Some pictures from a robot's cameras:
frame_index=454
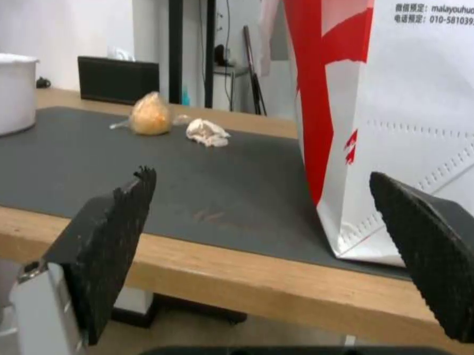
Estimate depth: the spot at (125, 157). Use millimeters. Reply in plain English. Looks like 412 mm.
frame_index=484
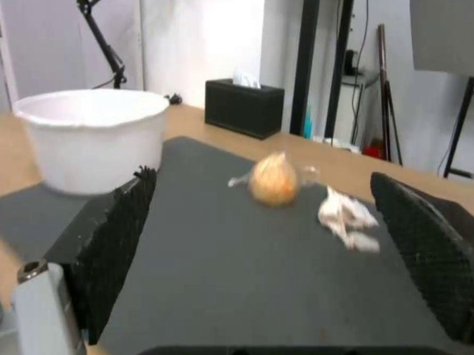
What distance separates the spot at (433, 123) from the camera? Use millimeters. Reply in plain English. Somewhere near 2332 mm.
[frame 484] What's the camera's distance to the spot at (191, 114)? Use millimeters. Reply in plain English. Maybe 857 mm.
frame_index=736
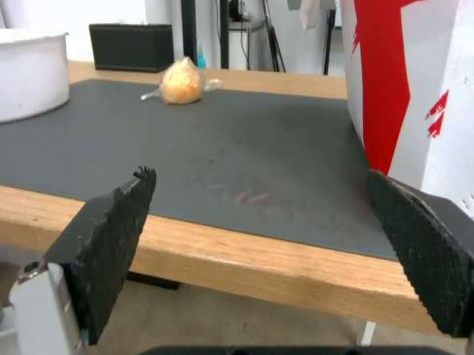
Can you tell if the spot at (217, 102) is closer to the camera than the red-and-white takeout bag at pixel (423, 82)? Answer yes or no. No.
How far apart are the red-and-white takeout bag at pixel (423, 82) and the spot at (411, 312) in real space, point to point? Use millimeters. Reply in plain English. That's roughly 120 mm.
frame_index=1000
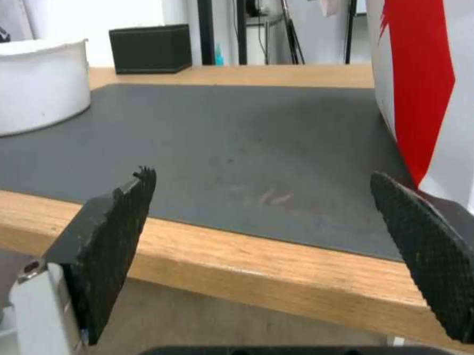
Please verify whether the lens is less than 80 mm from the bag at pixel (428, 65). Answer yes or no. No.
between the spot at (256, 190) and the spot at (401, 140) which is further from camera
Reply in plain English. The more distant is the spot at (256, 190).
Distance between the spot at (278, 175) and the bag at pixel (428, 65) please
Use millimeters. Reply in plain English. About 142 mm, straight-line.
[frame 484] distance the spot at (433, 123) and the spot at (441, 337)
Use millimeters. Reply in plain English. Estimated: 2698 mm.
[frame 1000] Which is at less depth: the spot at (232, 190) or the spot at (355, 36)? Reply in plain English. It's the spot at (232, 190).
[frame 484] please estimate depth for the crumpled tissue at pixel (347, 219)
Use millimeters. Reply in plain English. Its depth is about 379 mm.
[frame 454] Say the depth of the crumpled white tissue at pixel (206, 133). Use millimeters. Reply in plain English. Close to 532 mm.
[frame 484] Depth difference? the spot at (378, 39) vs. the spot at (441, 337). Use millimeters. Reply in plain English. The spot at (378, 39) sits 2162 mm further back.
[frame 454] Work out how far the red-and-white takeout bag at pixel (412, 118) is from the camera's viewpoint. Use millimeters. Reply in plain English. It's roughly 206 mm from the lens.
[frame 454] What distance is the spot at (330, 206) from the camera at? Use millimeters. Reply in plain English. That's 244 mm.
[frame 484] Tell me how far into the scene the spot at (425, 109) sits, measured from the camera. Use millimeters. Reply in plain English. That's 2338 mm.
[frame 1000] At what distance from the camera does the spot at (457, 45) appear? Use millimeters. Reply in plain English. I'd say 150 mm.
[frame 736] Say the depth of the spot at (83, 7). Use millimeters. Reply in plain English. 844 mm.
